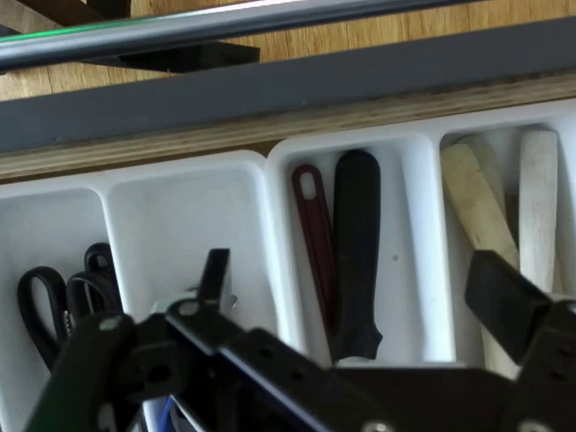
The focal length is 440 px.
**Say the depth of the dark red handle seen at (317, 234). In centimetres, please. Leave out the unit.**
29.6

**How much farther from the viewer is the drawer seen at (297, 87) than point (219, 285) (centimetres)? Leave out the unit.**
5.7

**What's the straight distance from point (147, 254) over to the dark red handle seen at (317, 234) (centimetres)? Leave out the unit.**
11.3

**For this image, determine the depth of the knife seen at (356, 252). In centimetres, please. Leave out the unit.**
28.8

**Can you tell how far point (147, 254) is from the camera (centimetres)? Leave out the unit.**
28.3

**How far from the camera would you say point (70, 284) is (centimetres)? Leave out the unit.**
26.4

